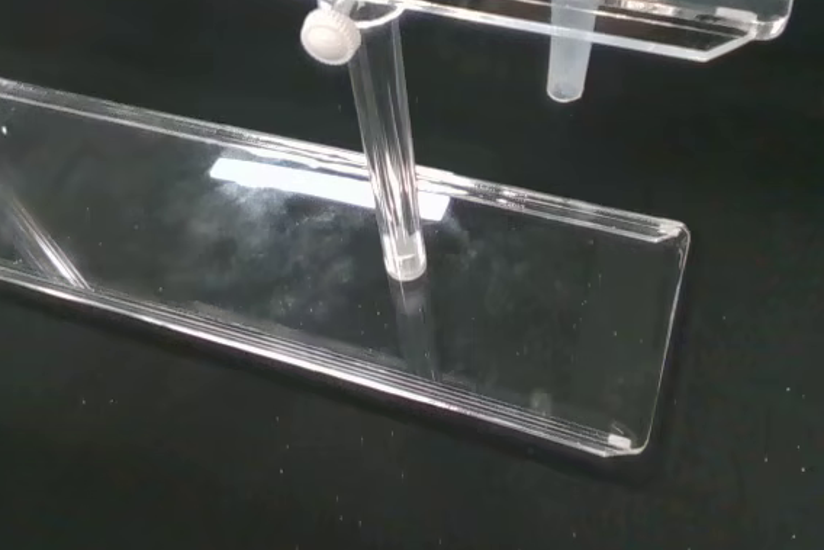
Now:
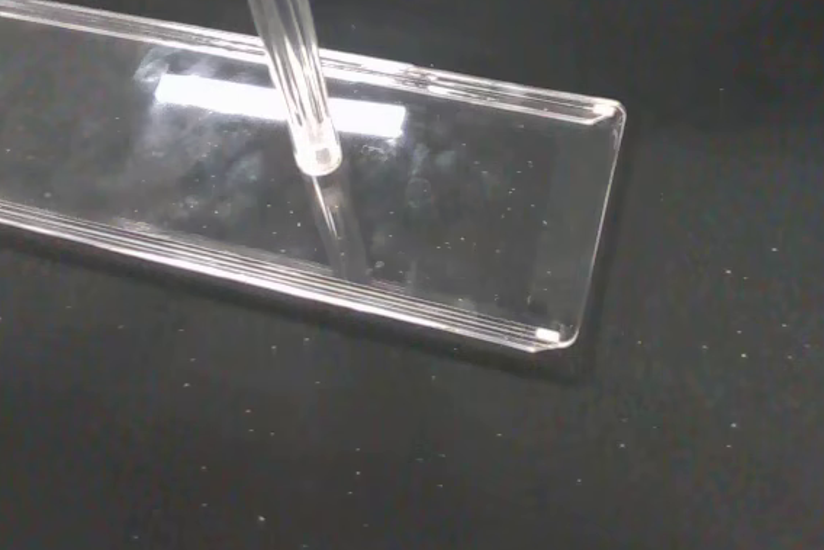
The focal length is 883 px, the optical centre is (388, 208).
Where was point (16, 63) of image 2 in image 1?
[133, 167]
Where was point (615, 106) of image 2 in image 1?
[680, 227]
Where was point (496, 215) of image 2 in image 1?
[569, 324]
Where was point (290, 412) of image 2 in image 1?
[378, 502]
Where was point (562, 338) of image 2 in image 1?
[632, 445]
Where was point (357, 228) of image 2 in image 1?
[440, 331]
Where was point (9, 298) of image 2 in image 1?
[123, 382]
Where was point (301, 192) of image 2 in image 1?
[387, 295]
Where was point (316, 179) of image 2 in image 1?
[403, 283]
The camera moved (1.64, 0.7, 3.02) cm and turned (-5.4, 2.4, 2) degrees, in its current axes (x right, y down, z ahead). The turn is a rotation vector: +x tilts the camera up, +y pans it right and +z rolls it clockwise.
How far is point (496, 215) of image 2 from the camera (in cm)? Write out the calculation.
In image 1: (569, 324)
Lens distortion: small
Without the rotation = (569, 324) rotated by (5.4, -2.4, -2) degrees = (532, 234)
Parallax in x = 532 - 496 = 36 px
Pixels from centre = 532 - 388 = 144 px
Depth = (focal length × move right - pixels from centre × move ahead) / parallax = (883 × 1.64 - 144 × 3.02) / 36 = (1448.12 - 434.88) / 36 = 1013.24 / 36 = 28.1 cm
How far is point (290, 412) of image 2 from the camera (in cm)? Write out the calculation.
In image 1: (378, 502)
Lens distortion: small
Without the rotation = (378, 502) rotated by (5.4, -2.4, -2) degrees = (350, 413)
Parallax in x = 350 - 290 = 60 px
Pixels from centre = 350 - 388 = -38 px
Depth = (focal length × move right - pixels from centre × move ahead) / parallax = (883 × 1.64 - (-38) × 3.02) / 60 = (1448.12 - (-114.76)) / 60 = 1562.88 / 60 = 26.0 cm
